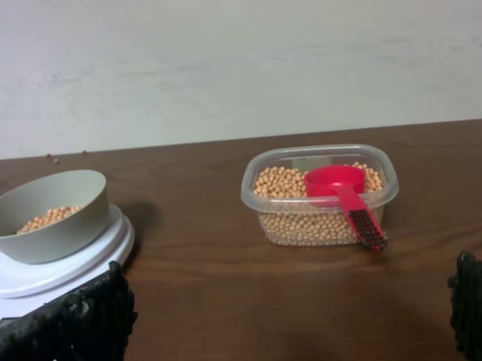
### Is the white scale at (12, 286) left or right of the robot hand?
Left, that's it.

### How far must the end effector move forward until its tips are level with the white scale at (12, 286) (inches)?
Something like 6.2 in.

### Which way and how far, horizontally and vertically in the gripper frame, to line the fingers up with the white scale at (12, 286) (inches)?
You'd move 10.0 in left and 5.7 in down.

